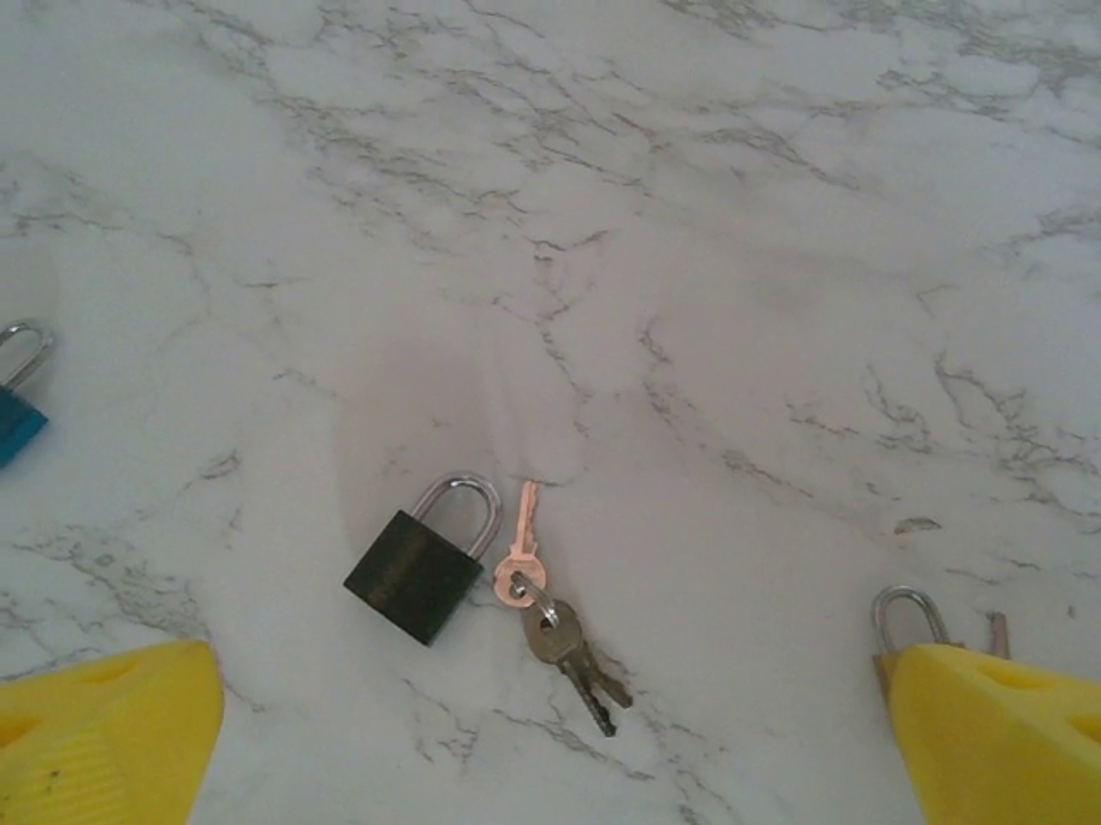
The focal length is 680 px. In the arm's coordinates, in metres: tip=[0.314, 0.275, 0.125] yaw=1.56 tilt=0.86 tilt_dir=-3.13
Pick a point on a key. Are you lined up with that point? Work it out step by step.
Key: at (559, 645)
Going straight down, the gripper lands at: (566, 706)
Offset right in the image: about -0.002 m
Offset up in the image: about 0.016 m
Image right, in the arm's axes = (cos(yaw), sin(yaw)) = (cos(1.56), sin(1.56)) = (0.011, 1.000)
Image up, in the arm's axes = (-sin(yaw), cos(yaw)) = (-1.000, 0.011)
Move = offset right * image right + offset up * image up = -0.002 * (0.011, 1.000) + 0.016 * (-1.000, 0.011) = (-0.016, -0.002) m
New position = tip + move = (0.314, 0.275) + (-0.016, -0.002) = (0.298, 0.273) m
Length of the move = sqrt((-0.016)^2 + (-0.002)^2) = 0.016 m
Lined up (within 0.02 m)? 0.016 < 0.02, so yes
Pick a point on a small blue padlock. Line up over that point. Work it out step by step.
Small blue padlock: at (21, 421)
Going straight down, the gripper lands at: (566, 706)
Offset right in the image: about -0.180 m
Offset up in the image: about 0.084 m
Image right, in the arm's axes = (cos(yaw), sin(yaw)) = (cos(1.56), sin(1.56)) = (0.011, 1.000)
Image up, in the arm's axes = (-sin(yaw), cos(yaw)) = (-1.000, 0.011)
Move = offset right * image right + offset up * image up = -0.180 * (0.011, 1.000) + 0.084 * (-1.000, 0.011) = (-0.086, -0.179) m
New position = tip + move = (0.314, 0.275) + (-0.086, -0.179) = (0.228, 0.096) m
Length of the move = sqrt((-0.086)^2 + (-0.179)^2) = 0.199 m
Lined up to begin with (within 0.02 m)? 0.199 >= 0.02, so no
